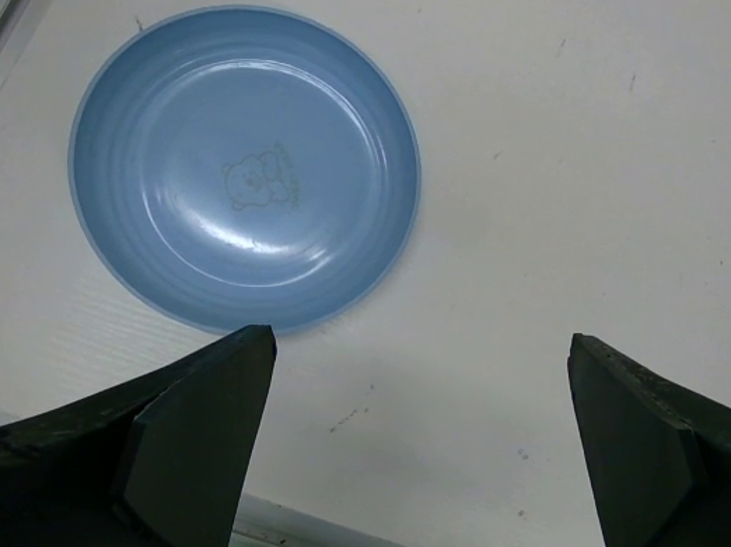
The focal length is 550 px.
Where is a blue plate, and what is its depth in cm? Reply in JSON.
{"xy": [245, 171], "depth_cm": 34.0}
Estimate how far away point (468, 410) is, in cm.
37.4
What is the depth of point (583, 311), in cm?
40.0
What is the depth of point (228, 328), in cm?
31.8
